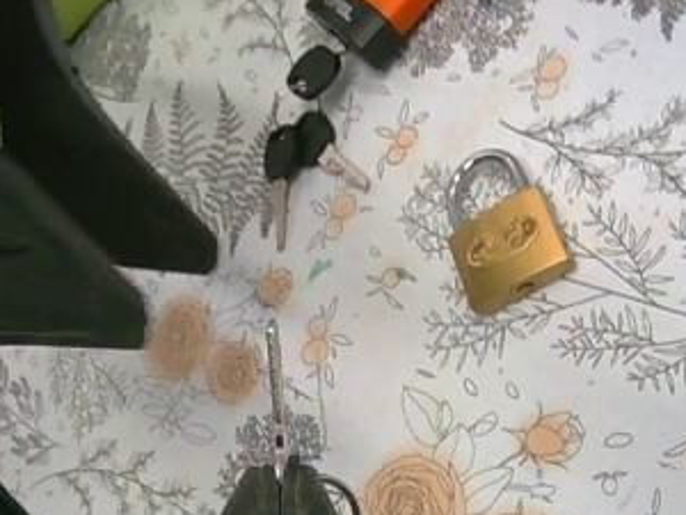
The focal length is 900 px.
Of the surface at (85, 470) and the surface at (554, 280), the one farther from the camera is the surface at (85, 470).
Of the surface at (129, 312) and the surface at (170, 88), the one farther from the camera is the surface at (170, 88).
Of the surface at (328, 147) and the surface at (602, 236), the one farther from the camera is the surface at (328, 147).
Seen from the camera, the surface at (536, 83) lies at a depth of 337 millimetres.
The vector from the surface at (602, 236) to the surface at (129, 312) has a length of 163 millimetres.
